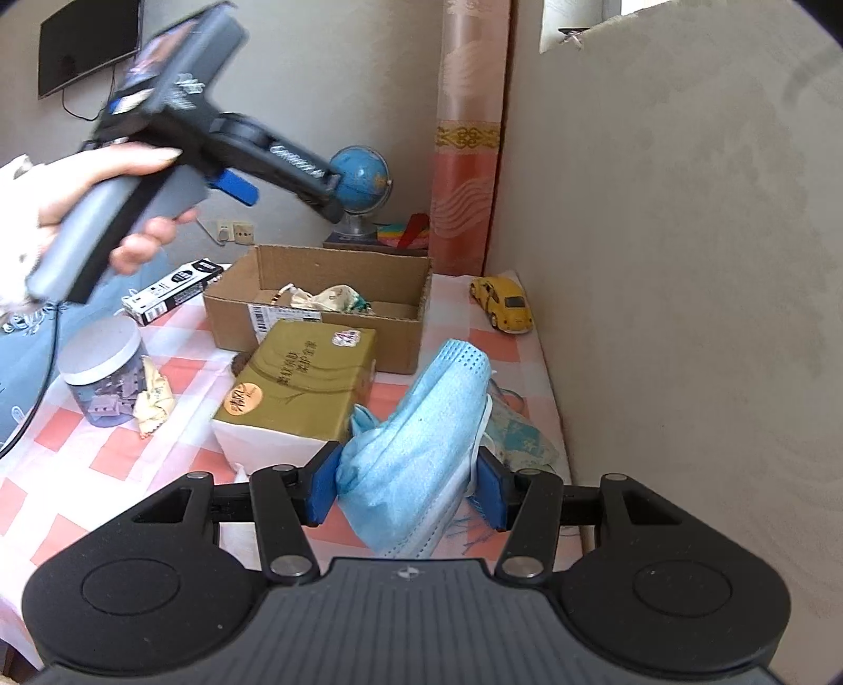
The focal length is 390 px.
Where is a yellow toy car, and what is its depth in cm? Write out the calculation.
Pixel: (499, 295)
Edge pixels: (487, 314), (522, 290)
Size in the image = sqrt((522 - 487)**2 + (314 - 290)**2) = 42 px
Real size ~ 5.2 cm
Distance from the camera = focal length * real size / size in the image = 390 * 5.2 / 42 = 48.3 cm
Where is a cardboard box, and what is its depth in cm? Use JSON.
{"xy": [294, 398], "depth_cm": 26.8}
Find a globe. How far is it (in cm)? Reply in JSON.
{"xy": [364, 188], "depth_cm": 107.8}
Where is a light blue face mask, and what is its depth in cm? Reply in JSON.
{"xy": [405, 472], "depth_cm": 12.0}
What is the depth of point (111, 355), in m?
0.288
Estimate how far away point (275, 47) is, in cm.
94.5
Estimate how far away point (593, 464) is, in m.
0.266
